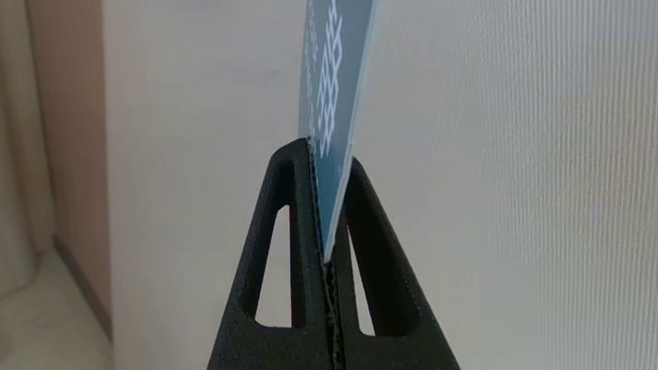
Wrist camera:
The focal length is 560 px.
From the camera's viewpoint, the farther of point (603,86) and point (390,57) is point (390,57).
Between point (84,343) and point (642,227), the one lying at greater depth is point (84,343).
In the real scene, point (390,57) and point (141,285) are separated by 445 mm, point to point.
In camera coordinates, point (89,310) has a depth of 981 mm.
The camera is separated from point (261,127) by 307 mm.
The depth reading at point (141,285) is 575 mm.
